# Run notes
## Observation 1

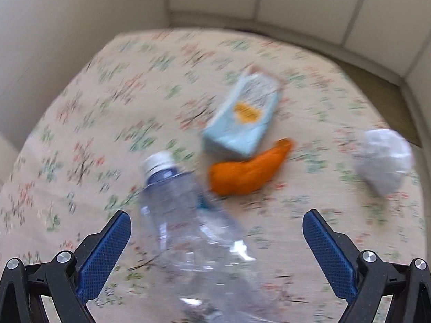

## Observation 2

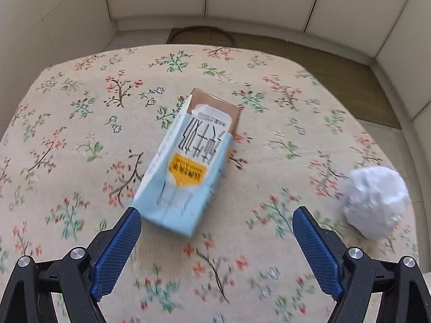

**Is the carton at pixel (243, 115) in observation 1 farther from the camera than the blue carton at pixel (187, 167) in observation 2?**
yes

